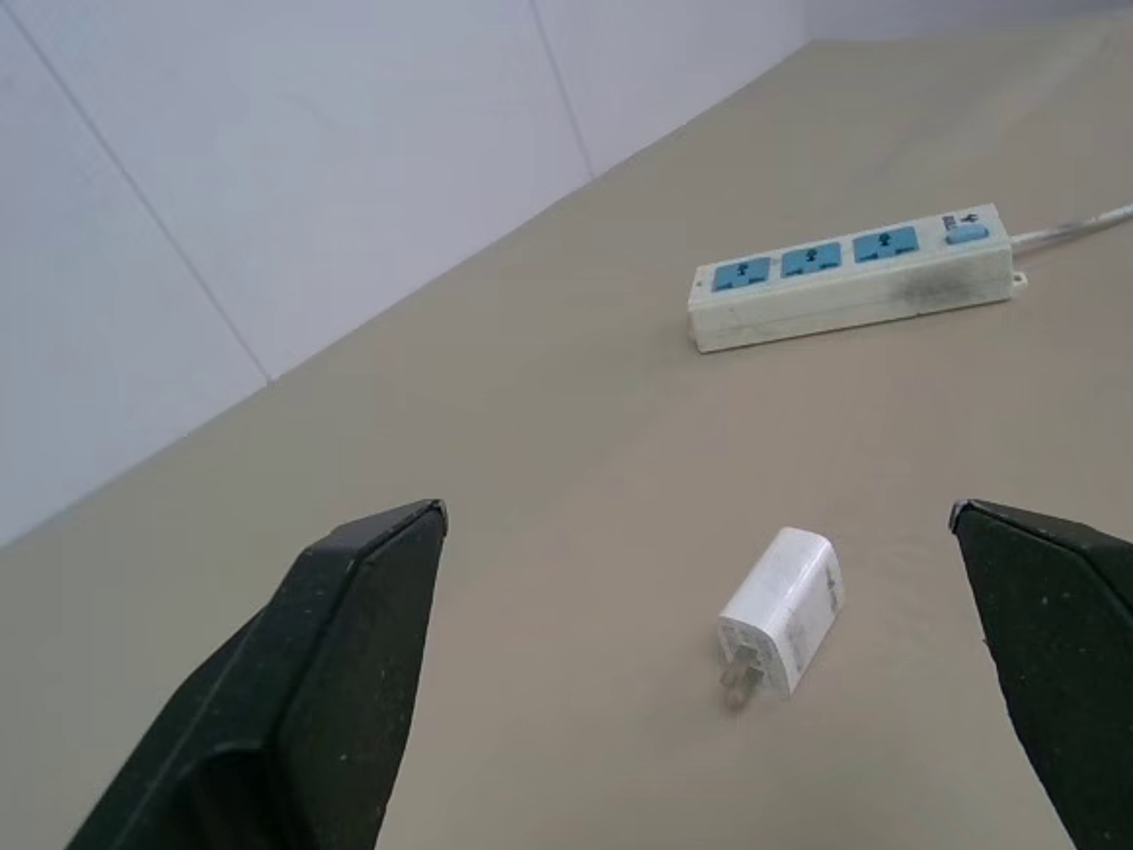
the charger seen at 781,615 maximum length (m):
0.06
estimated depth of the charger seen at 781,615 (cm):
24
